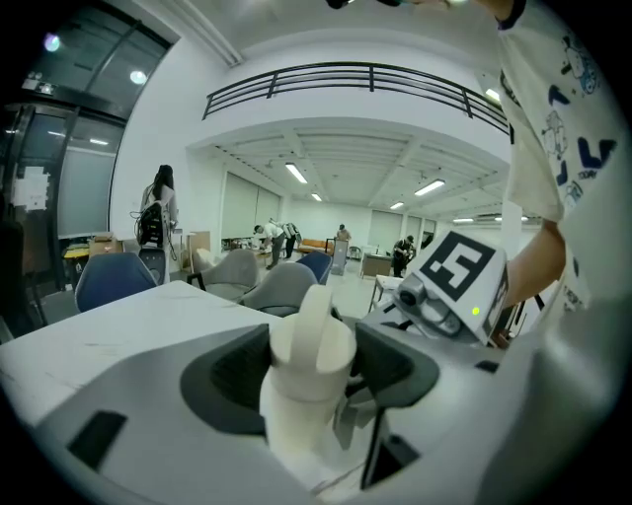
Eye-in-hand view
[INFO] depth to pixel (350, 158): 2.8 m
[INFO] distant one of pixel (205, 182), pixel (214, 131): pixel (205, 182)
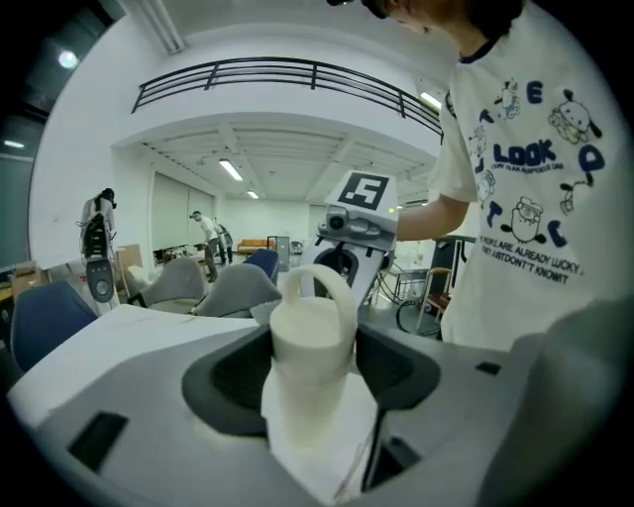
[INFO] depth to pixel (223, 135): 1.7 m
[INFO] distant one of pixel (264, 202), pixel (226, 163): pixel (264, 202)
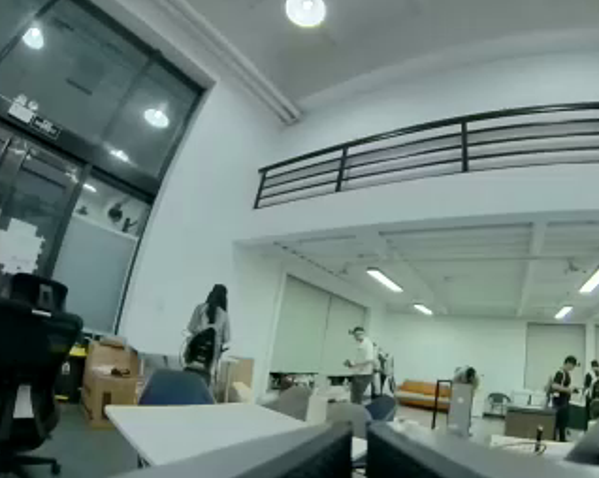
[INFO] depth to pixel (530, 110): 2.3 m
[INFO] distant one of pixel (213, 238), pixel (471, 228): pixel (213, 238)
